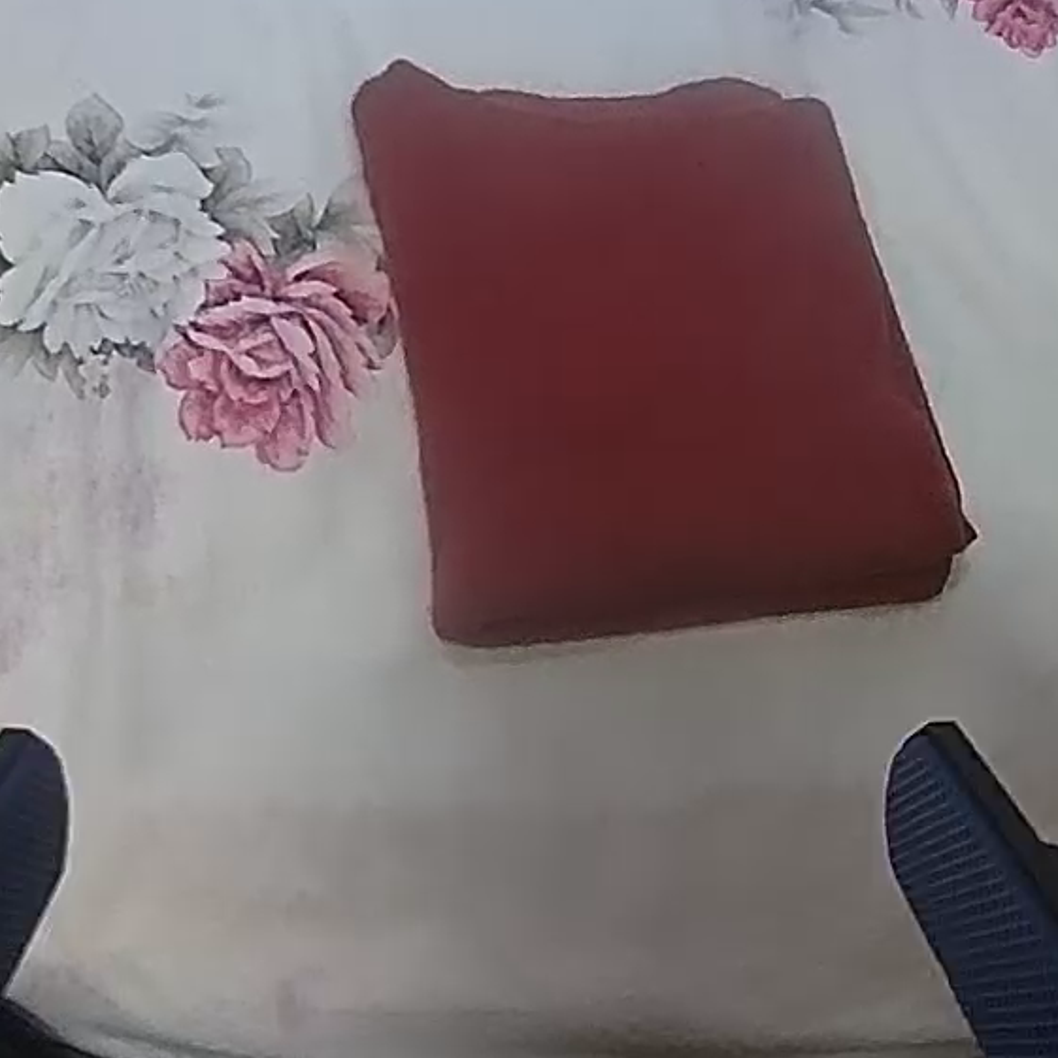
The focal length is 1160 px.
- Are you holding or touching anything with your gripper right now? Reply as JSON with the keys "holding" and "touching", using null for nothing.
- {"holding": null, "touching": null}
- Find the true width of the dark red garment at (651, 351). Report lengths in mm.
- Width-wise, the dark red garment at (651, 351) comes in at 227 millimeters.
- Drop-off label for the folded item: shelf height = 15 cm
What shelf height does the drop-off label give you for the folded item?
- 15 cm
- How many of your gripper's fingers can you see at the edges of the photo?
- I can see two gripper fingers.
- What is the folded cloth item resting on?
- A pale floral-patterned fabric
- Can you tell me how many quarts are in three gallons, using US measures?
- Three US gallons is 12 quarts.
